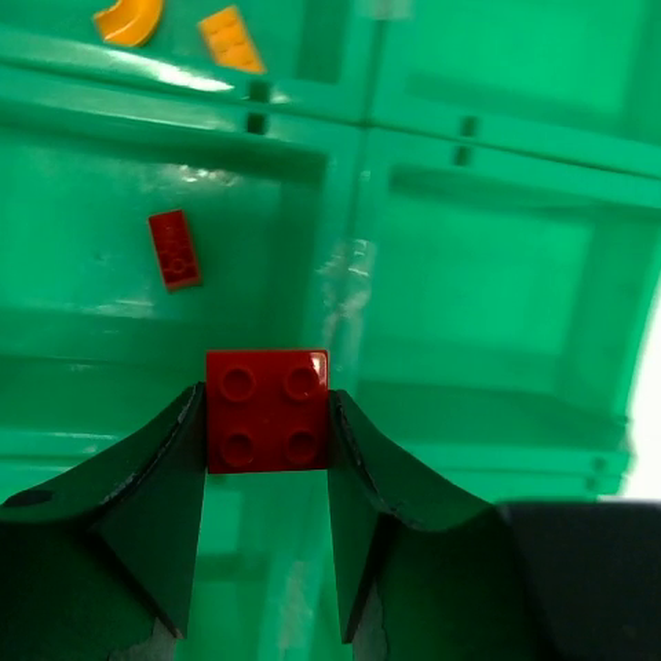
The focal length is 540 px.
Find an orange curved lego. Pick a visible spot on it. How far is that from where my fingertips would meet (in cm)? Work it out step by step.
Where the fingertips would meet: at (268, 398), depth ~ 14.9 cm
Orange curved lego: at (124, 24), depth ~ 21.3 cm
Ahead = object depth - fingertip depth = 21.3 - 14.9 = 6.4 cm
Right of the fingertips ~ -6.0 cm
Down from the fingertips ~ -14.1 cm
Straight-line distance = sqrt(ahead**2 + right**2 + down**2) = sqrt(6.4**2 + (-6.0)**2 + (-14.1)**2) = 16.6 cm
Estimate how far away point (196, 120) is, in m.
0.163
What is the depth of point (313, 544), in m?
0.207
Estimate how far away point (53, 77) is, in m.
0.154
